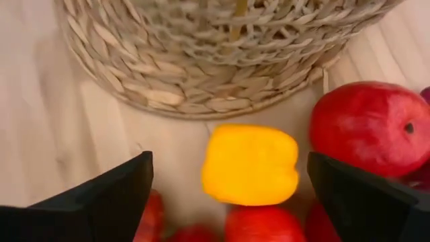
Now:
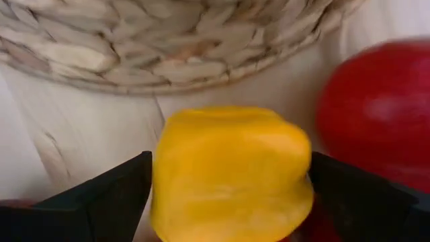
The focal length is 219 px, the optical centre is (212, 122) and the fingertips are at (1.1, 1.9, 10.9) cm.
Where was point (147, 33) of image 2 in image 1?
[204, 83]
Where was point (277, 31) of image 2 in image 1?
[281, 80]
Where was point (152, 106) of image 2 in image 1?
[203, 127]
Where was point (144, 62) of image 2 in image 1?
[201, 99]
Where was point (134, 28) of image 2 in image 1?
[196, 81]
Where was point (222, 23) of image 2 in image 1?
[247, 77]
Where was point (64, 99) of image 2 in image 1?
[151, 122]
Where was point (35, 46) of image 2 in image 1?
[142, 92]
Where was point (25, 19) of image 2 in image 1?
[139, 78]
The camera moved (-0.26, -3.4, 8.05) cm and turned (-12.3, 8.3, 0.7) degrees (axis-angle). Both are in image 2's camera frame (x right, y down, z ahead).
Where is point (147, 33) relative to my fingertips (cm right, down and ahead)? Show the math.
Match in image 1: (204, 83)
Lens distortion: small
With the camera's turn undone = (204, 83) rotated by (12.3, -8.3, -0.7) degrees = (169, 31)
Shift in x = 169 − 147 = 22 px
Pixels from centre = 169 − 212 = -43 px
Depth = (focal length × move right − pixels from centre × move ahead) / shift = (219 × (-0.26) − (-43) × 8.05) / 22 = (-56.94 − (-346.15)) / 22 = 289.21 / 22 = 13.1 cm
Right of the camera = (x − centre x) × depth / focal length = (147 − 212) × 13.1 / 219 = -3.9 cm
Down from the camera = (y − centre y) × depth / focal length = (33 − 122) × 13.1 / 219 = -5.3 cm
Offset = (right, down, depth) − fingertips = (-3.9, -5.3, 13.1) − (1.1, 1.9, 10.9) = (-5.0, -7.2, 2.2) cm
Would the fingertips close on that exact spot? no
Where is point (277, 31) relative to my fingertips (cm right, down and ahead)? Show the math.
Match in image 1: (281, 80)
Lens distortion: small
With the camera's turn undone = (281, 80) rotated by (12.3, -8.3, -0.7) degrees = (250, 30)
Shift in x = 250 − 277 = -27 px
Pixels from centre = 250 − 212 = 38 px
Depth = (focal length × move right − pixels from centre × move ahead) / shift = (219 × (-0.26) − 38 × 8.05) / (-27) = (-56.94 − 305.9) / (-27) = -362.84 / (-27) = 13.4 cm
Right of the camera = (x − centre x) × depth / focal length = (277 − 212) × 13.4 / 219 = 4.0 cm
Down from the camera = (y − centre y) × depth / focal length = (31 − 122) × 13.4 / 219 = -5.6 cm
Offset = (right, down, depth) − fingertips = (4.0, -5.6, 13.4) − (1.1, 1.9, 10.9) = (2.9, -7.5, 2.5) cm
Would the fingertips close on that exact spot? no
